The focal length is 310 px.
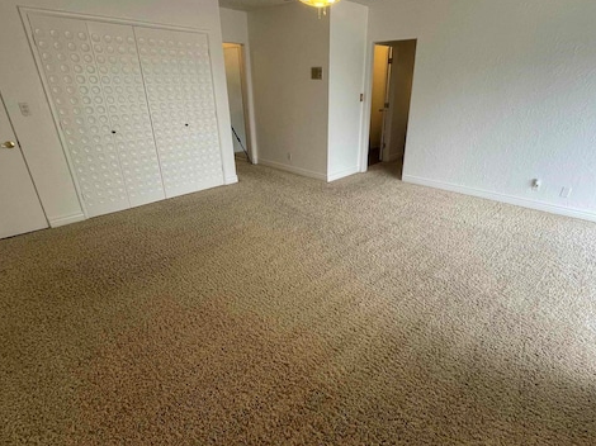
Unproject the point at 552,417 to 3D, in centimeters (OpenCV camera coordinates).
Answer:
(118, 90, 135)

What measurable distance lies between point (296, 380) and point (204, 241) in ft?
5.87

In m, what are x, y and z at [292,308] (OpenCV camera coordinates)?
(-0.02, 0.58, 2.13)

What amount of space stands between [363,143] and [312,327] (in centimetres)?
368

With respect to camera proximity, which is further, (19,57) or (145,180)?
(145,180)

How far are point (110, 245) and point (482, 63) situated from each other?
14.3 ft

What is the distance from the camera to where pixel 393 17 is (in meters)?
4.00

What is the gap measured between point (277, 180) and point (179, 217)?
1.62m

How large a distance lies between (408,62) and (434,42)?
152cm

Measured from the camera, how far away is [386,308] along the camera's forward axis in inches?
82.0

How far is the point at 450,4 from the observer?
3486mm

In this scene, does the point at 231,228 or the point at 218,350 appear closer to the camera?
the point at 218,350

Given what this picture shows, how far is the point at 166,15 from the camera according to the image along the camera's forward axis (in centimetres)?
357

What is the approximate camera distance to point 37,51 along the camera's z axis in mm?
2976

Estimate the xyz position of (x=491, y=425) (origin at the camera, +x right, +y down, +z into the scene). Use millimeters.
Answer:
(881, 916, 1343)

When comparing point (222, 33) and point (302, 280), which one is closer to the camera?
point (302, 280)

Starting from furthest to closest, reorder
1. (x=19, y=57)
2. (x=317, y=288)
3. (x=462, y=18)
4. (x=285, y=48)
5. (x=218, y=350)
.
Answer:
1. (x=285, y=48)
2. (x=462, y=18)
3. (x=19, y=57)
4. (x=317, y=288)
5. (x=218, y=350)

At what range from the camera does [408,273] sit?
2456 millimetres

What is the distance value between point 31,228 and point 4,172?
22.1 inches

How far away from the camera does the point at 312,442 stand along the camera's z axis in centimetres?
134

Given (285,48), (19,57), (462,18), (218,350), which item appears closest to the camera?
(218,350)

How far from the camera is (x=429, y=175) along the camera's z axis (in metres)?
4.32

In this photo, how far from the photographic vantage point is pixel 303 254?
278 cm
